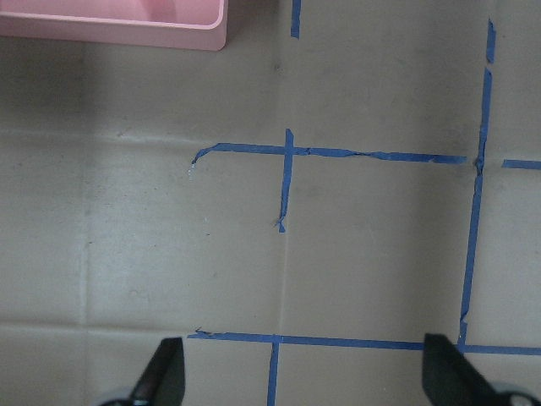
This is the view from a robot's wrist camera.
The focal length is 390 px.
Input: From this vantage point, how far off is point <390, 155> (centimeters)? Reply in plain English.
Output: Roughly 48.5 cm from the viewpoint.
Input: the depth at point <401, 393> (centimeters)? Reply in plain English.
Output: About 51.4 cm.
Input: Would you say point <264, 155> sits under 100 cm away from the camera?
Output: yes
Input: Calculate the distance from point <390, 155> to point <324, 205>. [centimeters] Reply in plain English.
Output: They're about 10.2 cm apart.
